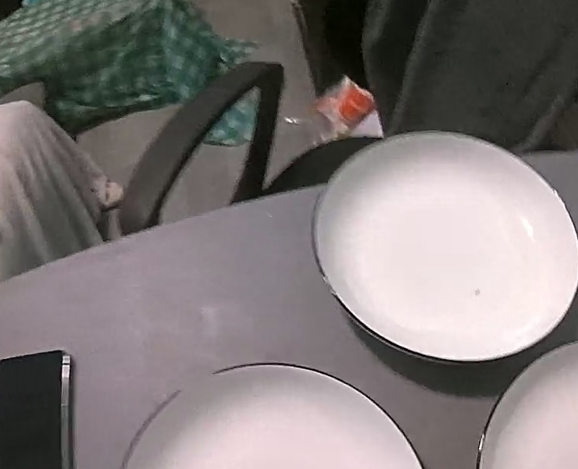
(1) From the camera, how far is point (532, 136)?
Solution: Its depth is about 0.511m.
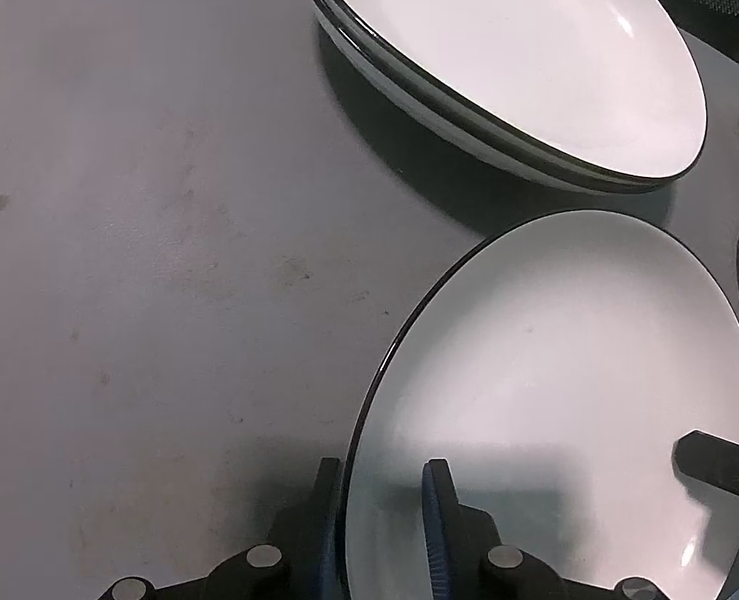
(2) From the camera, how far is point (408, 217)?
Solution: Its depth is about 0.134m.
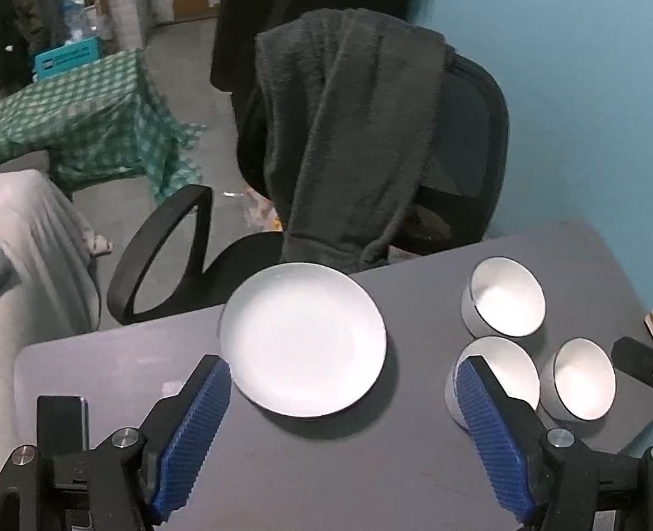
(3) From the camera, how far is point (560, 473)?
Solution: Its depth is about 0.059m.
